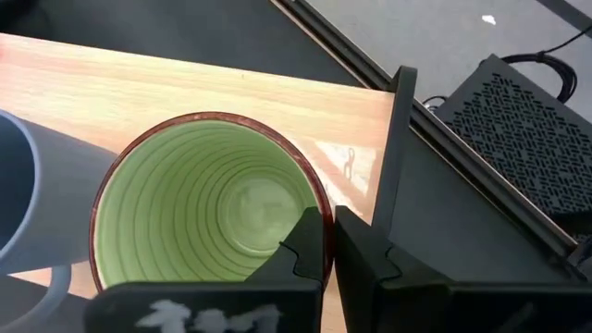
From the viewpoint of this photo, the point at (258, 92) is 26.0 cm away.
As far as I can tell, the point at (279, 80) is 25.9 cm from the camera.
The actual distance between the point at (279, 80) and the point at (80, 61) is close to 20.1 cm.
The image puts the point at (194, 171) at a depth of 13.9 cm.
